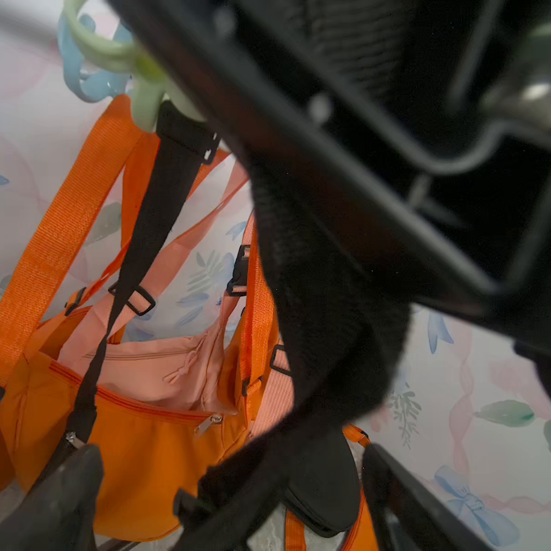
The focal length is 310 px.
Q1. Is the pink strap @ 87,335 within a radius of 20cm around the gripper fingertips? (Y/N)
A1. N

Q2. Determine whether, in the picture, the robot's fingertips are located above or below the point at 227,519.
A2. above

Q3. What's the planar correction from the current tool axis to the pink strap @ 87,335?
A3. 16.8cm to the left, 12.6cm down

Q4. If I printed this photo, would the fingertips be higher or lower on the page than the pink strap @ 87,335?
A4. lower

